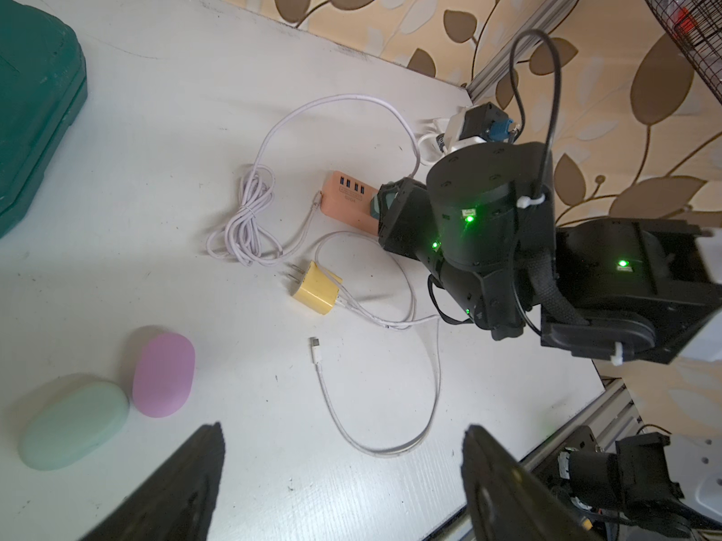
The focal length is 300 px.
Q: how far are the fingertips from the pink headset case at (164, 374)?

19.8 centimeters.

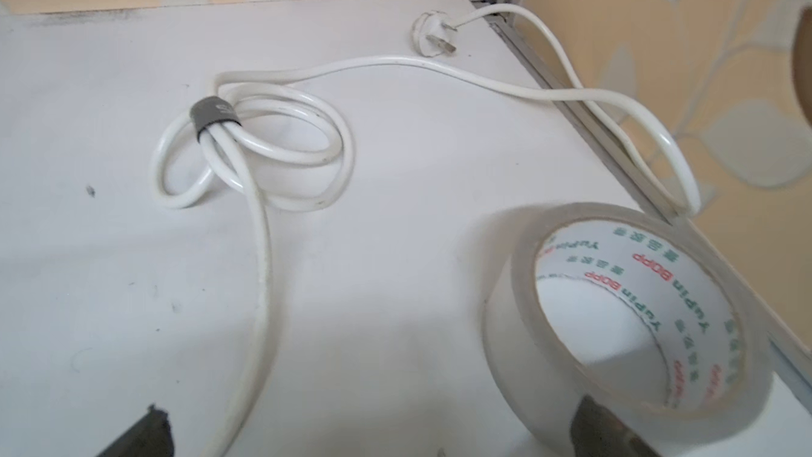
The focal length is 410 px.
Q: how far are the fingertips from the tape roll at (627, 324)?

16.6 centimeters.

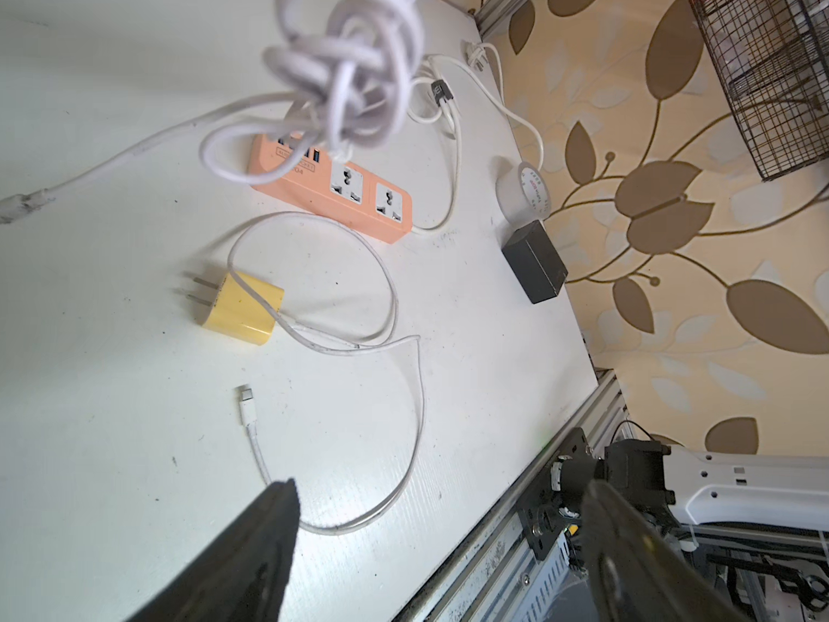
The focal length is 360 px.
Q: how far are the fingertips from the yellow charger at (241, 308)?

21.9 centimeters.

